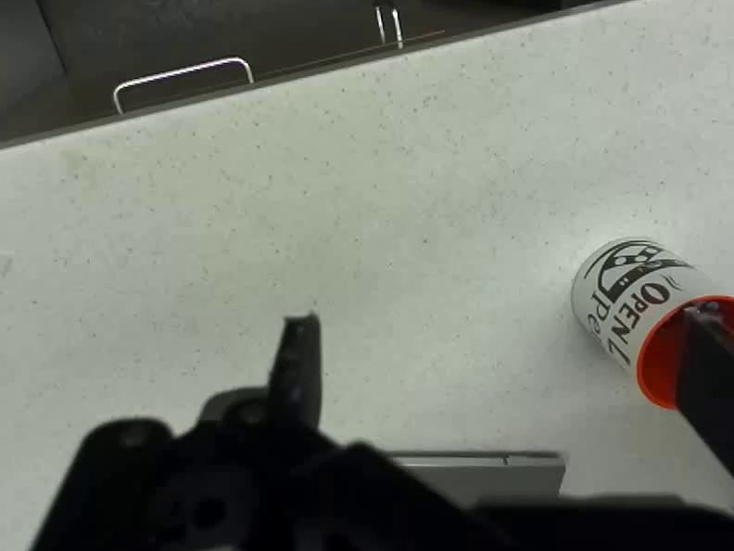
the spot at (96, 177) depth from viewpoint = 42.5cm
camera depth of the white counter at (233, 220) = 44.9cm
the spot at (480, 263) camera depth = 48.9cm
